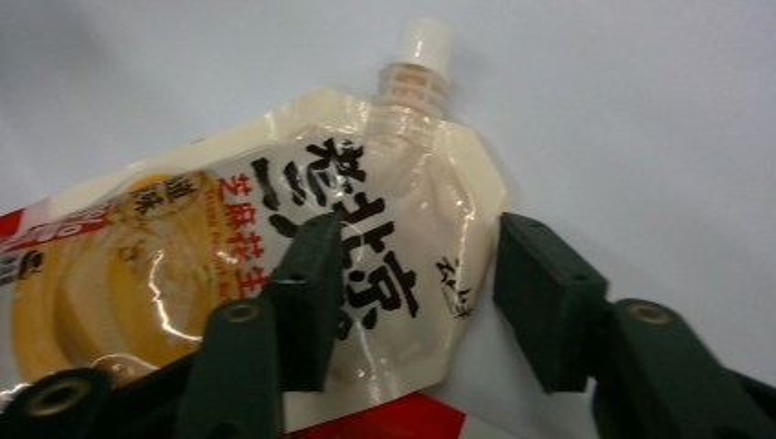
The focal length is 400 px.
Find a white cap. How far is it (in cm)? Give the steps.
Location: (423, 50)
Edges: (401, 36), (451, 53)
Apparent span = √((451 − 401)² + (53 − 36)²) = 53 px
True span ≈ 1.7 cm
Depth = focal length × true span / apparent span = 400 × 1.7 / 53 = 12.8 cm
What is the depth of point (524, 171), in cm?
12.0
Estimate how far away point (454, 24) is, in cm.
14.3
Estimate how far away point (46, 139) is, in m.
0.146
